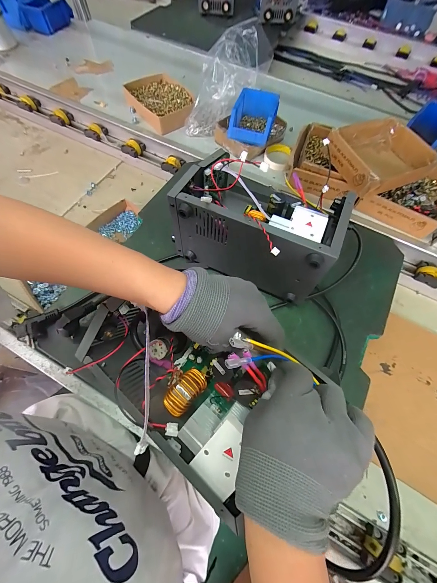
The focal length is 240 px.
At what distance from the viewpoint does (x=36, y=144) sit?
2.599ft

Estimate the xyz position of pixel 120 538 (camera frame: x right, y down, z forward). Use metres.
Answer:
(-0.086, 0.215, 0.209)

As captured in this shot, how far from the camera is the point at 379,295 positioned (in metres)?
0.524

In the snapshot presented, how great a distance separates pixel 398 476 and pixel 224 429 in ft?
1.386

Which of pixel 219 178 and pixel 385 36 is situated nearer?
pixel 219 178

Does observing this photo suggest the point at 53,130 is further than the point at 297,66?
No

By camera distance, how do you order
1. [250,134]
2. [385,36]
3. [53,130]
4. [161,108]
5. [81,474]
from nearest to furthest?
[81,474], [250,134], [161,108], [53,130], [385,36]

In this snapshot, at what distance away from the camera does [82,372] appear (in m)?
0.431

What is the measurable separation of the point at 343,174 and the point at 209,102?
488 millimetres

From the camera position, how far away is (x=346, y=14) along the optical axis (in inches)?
44.67

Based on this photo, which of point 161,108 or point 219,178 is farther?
point 161,108

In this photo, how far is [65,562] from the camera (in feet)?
0.562

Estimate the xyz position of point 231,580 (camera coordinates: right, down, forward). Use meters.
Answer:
(0.046, 1.035, 0.861)

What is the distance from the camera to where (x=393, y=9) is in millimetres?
1073

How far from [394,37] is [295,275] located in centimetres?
144.8

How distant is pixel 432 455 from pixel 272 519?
493mm

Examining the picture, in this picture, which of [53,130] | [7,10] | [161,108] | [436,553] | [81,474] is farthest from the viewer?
[7,10]

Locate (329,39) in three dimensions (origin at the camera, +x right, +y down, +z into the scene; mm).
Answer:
(525, -1191, 1134)

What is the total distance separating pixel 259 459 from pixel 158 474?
0.259 metres

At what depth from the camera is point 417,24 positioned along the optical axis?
3.559 ft

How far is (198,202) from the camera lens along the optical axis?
390 mm

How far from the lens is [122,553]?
0.660 feet

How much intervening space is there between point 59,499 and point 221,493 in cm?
15.5
